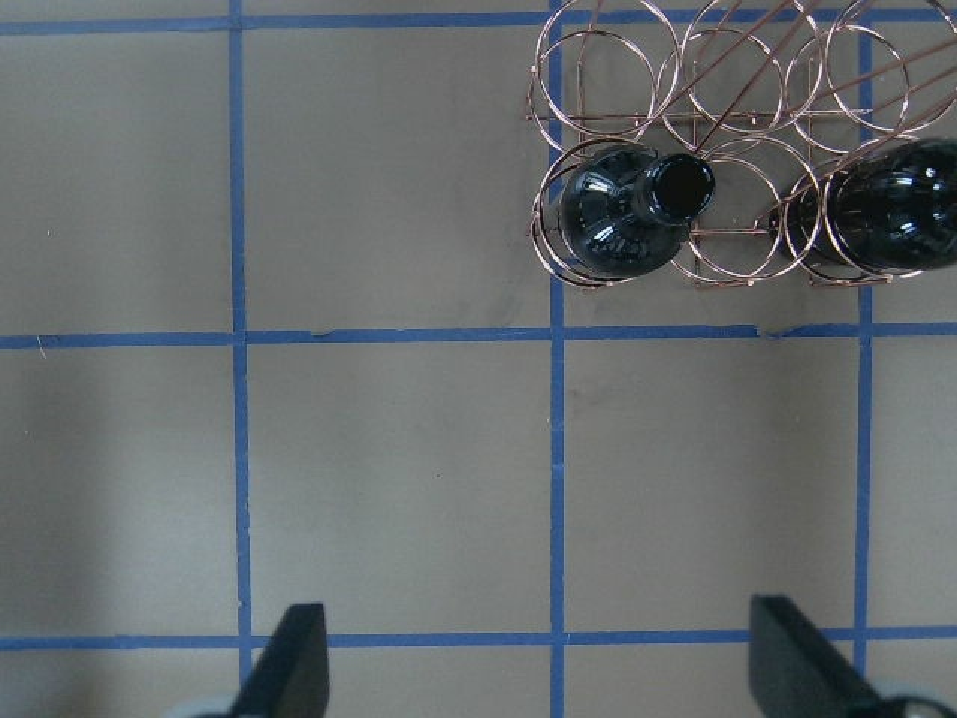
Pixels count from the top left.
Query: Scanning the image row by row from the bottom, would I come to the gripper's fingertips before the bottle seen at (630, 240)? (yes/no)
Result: Yes.
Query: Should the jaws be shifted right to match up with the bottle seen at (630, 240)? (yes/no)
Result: Yes.
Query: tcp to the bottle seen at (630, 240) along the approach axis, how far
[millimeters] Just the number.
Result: 205
